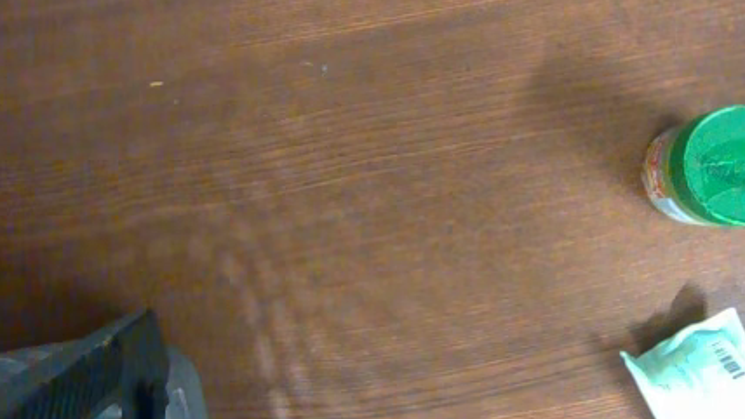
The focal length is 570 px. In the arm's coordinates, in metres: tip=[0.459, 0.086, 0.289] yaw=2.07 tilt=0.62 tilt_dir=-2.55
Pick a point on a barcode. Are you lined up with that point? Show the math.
Barcode: at (724, 357)
Going straight down, the gripper lands at: (479, 258)
Offset right in the picture: about 0.151 m
Offset up in the picture: about -0.056 m
Picture right, in the arm's axes = (cos(yaw), sin(yaw)) = (cos(2.07), sin(2.07)) = (-0.479, 0.878)
Picture up, in the arm's axes = (-sin(yaw), cos(yaw)) = (-0.878, -0.479)
Move = offset right * picture right + offset up * picture up = 0.151 * (-0.479, 0.878) + (-0.056) * (-0.878, -0.479) = (-0.023, 0.159) m
New position = tip + move = (0.459, 0.086) + (-0.023, 0.159) = (0.436, 0.245) m
Length of the move = sqrt((-0.023)^2 + 0.159^2) = 0.161 m
Lined up (within 0.02 m)? 0.161 >= 0.02, so no
